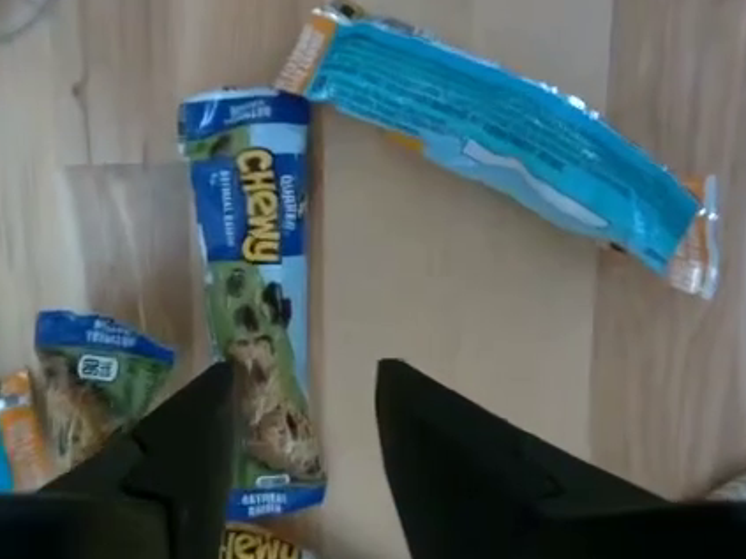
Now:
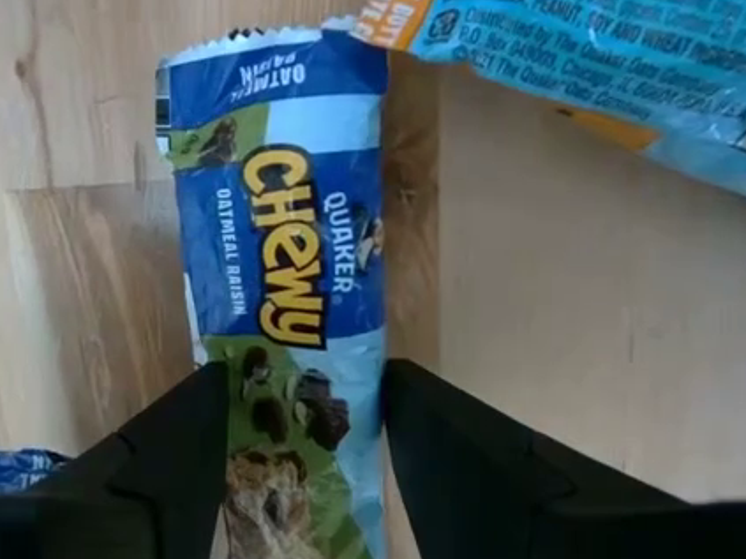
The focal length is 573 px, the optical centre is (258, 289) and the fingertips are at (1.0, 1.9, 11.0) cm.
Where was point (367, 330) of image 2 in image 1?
[301, 254]
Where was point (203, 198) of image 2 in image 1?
[209, 176]
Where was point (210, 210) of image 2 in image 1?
[214, 183]
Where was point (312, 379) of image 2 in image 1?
[271, 288]
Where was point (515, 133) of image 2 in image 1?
[363, 143]
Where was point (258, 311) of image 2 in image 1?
[242, 242]
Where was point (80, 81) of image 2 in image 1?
[113, 101]
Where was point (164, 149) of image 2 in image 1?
[183, 149]
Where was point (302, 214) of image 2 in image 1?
[269, 185]
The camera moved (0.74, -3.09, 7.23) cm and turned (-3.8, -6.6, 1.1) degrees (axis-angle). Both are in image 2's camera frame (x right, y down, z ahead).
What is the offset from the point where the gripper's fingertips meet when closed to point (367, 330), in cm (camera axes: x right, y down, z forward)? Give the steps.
In image 1: (301, 254)
Lens distortion: small
Without the rotation = (301, 254) rotated by (3.8, 6.6, -1.1) degrees = (368, 213)
Disparity in y = 213 - 330 = -117 px
Pixels from centre = 213 - 289 = -76 px
Depth = (focal length * move down - pixels from centre * move ahead) / disparity = (573 * (-3.09) - (-76) * 7.23) / (-117) = (-1770.57 - (-549.48)) / (-117) = -1221.09 / (-117) = 10.4 cm
Right of the camera = (x - centre x) * depth / focal length = (367 - 258) * 10.4 / 573 = 2.0 cm
Down from the camera = (y - centre y) * depth / focal length = (330 - 289) * 10.4 / 573 = 0.7 cm
From the fingertips = (right, down, depth) - fingertips = (2.0, 0.7, 10.4) - (1.0, 1.9, 11.0) = (1.0, -1.2, -0.6) cm
If I closed now, would that point be between the fingertips? maybe
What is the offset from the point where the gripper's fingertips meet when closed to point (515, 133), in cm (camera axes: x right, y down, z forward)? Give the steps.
In image 1: (363, 143)
Lens distortion: small
Without the rotation = (363, 143) rotated by (3.8, 6.6, -1.1) degrees = (432, 94)
Disparity in x = 432 - 515 = -83 px
Pixels from centre = 432 - 258 = 174 px
Depth = (focal length * move right - pixels from centre * move ahead) / disparity = (573 * 0.74 - 174 * 7.23) / (-83) = (424.02 - 1258.02) / (-83) = -834 / (-83) = 10.0 cm
Right of the camera = (x - centre x) * depth / focal length = (515 - 258) * 10.0 / 573 = 4.5 cm
Down from the camera = (y - centre y) * depth / focal length = (133 - 289) * 10.0 / 573 = -2.7 cm
From the fingertips = (right, down, depth) - fingertips = (4.5, -2.7, 10.0) - (1.0, 1.9, 11.0) = (3.5, -4.6, -1.0) cm
If I closed now, would that point be between the fingertips? no
